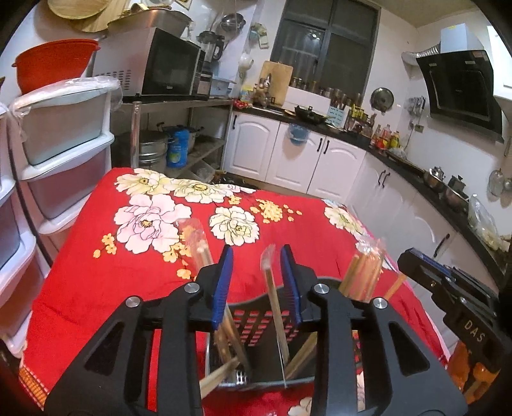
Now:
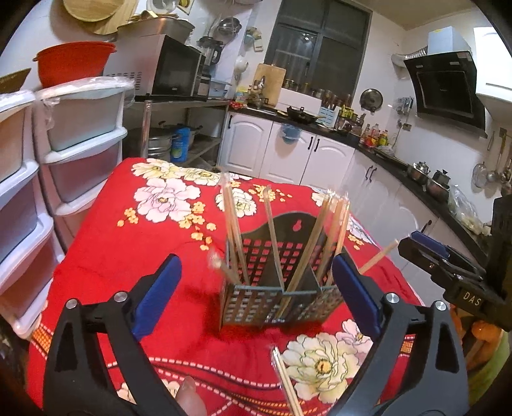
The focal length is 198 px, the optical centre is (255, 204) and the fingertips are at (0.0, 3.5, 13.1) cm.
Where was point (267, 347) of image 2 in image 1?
[265, 414]
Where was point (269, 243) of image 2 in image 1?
[270, 313]
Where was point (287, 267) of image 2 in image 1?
[291, 334]
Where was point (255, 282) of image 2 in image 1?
[250, 347]
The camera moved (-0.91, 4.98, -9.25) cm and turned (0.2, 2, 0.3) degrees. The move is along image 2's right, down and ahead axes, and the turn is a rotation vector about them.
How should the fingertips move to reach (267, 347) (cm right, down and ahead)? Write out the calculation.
Match in image 1: (265, 414)
Lens distortion: too large to triangulate
Estimated depth ≈ 22.3 cm
Right of the camera ≈ 1.7 cm
Down from the camera ≈ 20.0 cm
Offset = (right, down, depth) − fingertips = (1.7, 20.0, 22.3) − (0.0, 3.5, 13.1) = (1.7, 16.5, 9.2) cm
Would closing now pinch that exact spot? no
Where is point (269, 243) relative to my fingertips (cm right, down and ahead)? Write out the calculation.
Match in image 1: (270, 313)
Lens distortion: too large to triangulate
Estimated depth ≈ 25.7 cm
Right of the camera ≈ 1.9 cm
Down from the camera ≈ 5.2 cm
Offset = (right, down, depth) − fingertips = (1.9, 5.2, 25.7) − (0.0, 3.5, 13.1) = (1.9, 1.7, 12.6) cm
Would closing now pinch that exact spot? no
